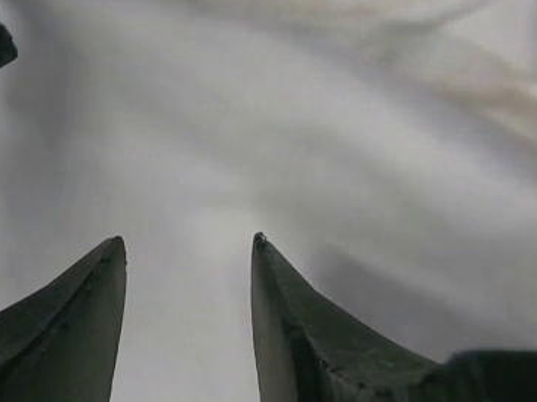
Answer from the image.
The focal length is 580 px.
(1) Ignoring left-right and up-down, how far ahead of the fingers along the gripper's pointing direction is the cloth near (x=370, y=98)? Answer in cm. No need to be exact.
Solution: Approximately 4 centimeters.
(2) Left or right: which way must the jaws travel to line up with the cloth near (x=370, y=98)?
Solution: My answer: right.
